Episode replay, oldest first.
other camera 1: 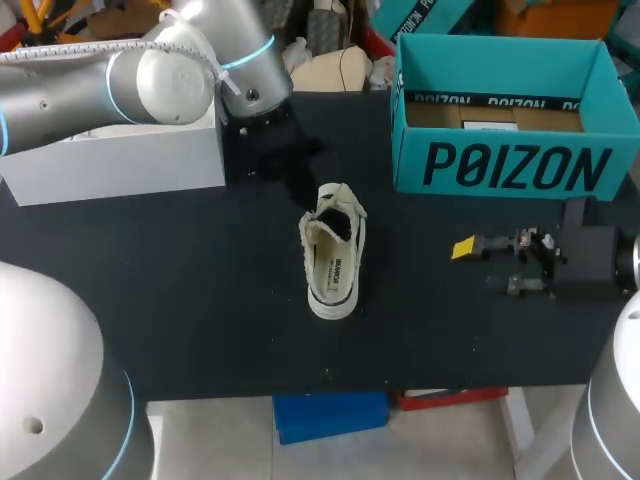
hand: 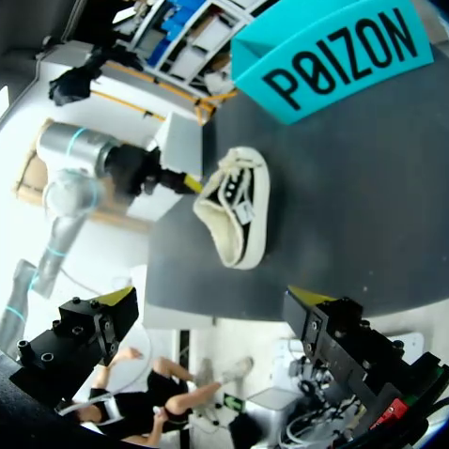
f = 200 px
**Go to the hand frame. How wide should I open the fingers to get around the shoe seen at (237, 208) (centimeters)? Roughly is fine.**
roughly 14 centimeters

